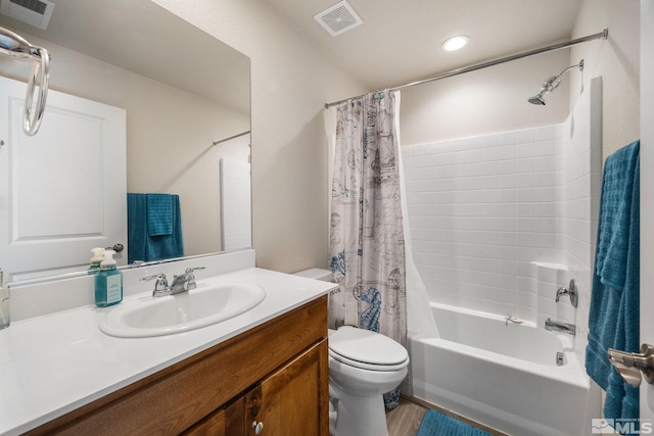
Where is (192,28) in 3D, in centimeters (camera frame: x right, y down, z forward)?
(-60, -85, 119)

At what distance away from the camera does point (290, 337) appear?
0.92 meters

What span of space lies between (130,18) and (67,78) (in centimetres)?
35

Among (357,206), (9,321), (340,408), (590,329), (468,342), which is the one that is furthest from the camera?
(468,342)

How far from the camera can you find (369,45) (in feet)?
6.23

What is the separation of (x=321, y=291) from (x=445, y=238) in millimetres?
1625

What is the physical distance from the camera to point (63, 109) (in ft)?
2.85

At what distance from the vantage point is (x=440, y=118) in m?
2.35

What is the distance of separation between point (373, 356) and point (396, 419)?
0.59 m

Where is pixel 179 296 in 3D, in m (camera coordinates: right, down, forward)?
(-0.56, 0.30, 1.00)

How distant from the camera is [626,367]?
0.50 metres

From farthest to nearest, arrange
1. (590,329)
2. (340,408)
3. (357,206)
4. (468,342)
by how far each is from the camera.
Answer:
(468,342) > (357,206) > (340,408) > (590,329)

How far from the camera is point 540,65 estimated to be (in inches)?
77.4

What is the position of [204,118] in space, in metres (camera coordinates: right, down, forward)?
(-0.57, -0.47, 1.24)

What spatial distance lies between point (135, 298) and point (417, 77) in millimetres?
2590

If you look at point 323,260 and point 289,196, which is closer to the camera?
point 289,196

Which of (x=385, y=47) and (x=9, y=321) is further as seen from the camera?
(x=385, y=47)

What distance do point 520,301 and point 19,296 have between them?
266 cm

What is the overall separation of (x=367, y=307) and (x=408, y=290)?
0.94 ft

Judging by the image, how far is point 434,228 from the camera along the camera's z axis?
2326 millimetres

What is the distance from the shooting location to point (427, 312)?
171 cm

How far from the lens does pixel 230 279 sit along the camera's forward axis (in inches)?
47.5

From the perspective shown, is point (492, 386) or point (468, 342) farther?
point (468, 342)
